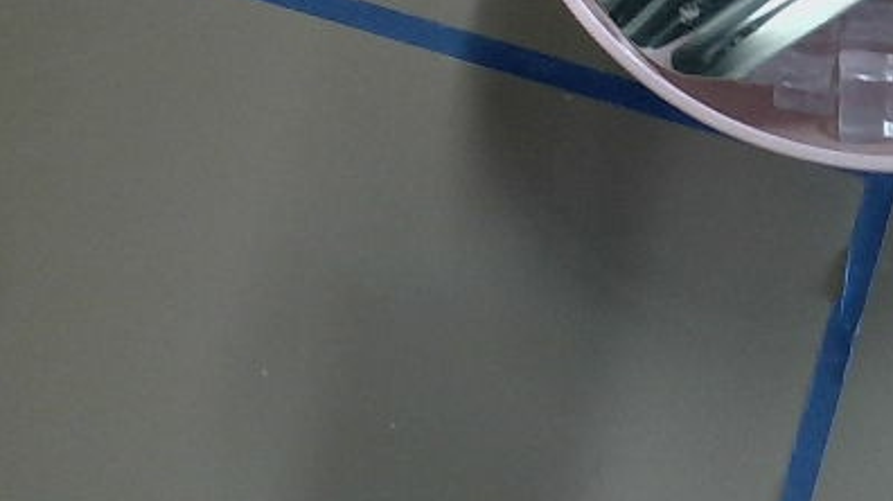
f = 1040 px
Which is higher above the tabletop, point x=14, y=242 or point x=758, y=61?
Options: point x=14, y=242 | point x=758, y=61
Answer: point x=758, y=61
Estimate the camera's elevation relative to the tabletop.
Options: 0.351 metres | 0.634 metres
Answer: 0.351 metres
